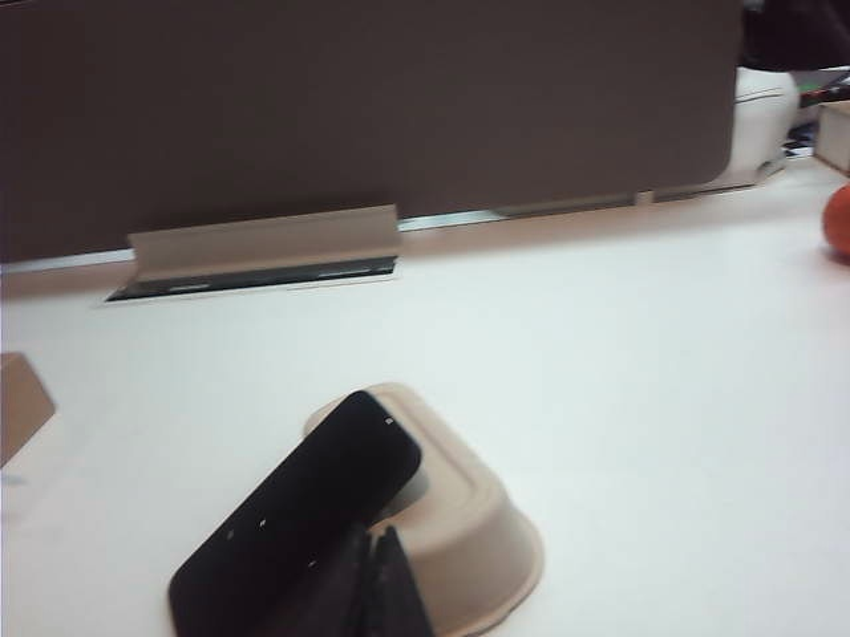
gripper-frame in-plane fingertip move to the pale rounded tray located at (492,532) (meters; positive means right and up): [0.037, -0.177]
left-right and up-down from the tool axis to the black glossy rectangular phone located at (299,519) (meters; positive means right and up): [-0.064, -0.175]
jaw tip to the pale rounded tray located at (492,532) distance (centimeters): 23.3
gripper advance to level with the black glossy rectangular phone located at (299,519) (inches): 6.0
